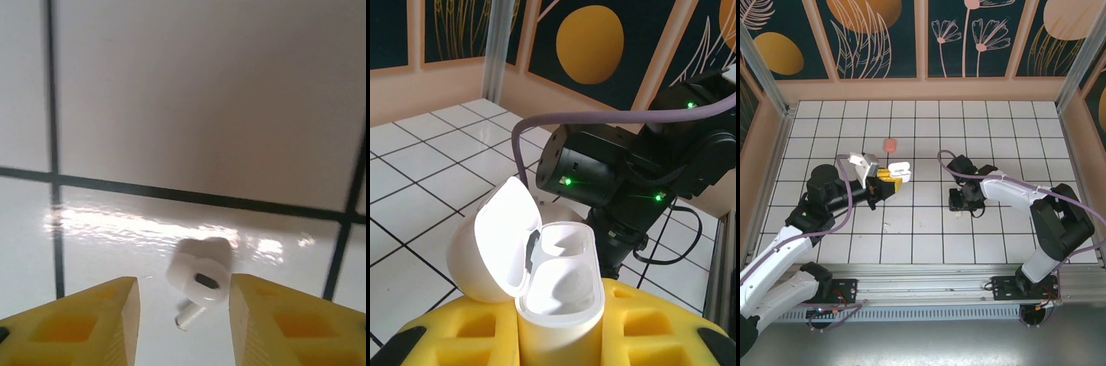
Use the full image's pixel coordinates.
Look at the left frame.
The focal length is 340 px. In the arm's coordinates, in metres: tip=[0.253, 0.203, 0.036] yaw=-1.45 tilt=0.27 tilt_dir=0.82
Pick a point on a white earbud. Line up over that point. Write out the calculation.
White earbud: pixel (200, 277)
Going straight down, the gripper lands at: (196, 247)
Gap right in the image: about 0.002 m
Gap up in the image: about -0.006 m
Image right, in the arm's axes = (cos(yaw), sin(yaw)) = (cos(-1.45), sin(-1.45)) = (0.121, -0.993)
Image up, in the arm's axes = (-sin(yaw), cos(yaw)) = (0.993, 0.121)
Move = gap right * image right + gap up * image up = 0.002 * (0.121, -0.993) + (-0.006) * (0.993, 0.121) = (-0.006, -0.003) m
Target = tip + move = (0.253, 0.203) + (-0.006, -0.003) = (0.247, 0.200) m
Distance to move = sqrt((-0.006)^2 + (-0.003)^2) = 0.007 m
Lined up already (within 0.02 m)? 0.007 < 0.02, so yes
